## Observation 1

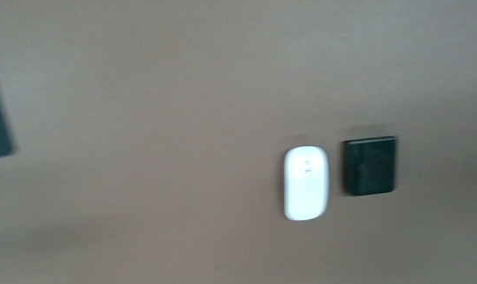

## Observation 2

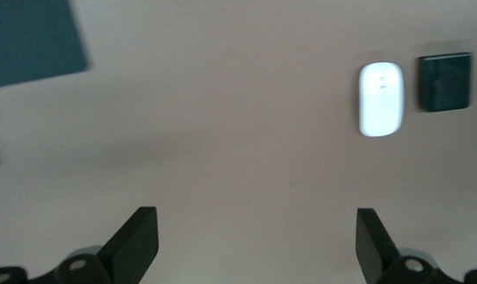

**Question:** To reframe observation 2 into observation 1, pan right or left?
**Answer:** right

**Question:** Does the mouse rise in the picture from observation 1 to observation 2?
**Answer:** yes

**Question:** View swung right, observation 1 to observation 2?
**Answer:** no

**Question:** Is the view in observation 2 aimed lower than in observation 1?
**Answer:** yes

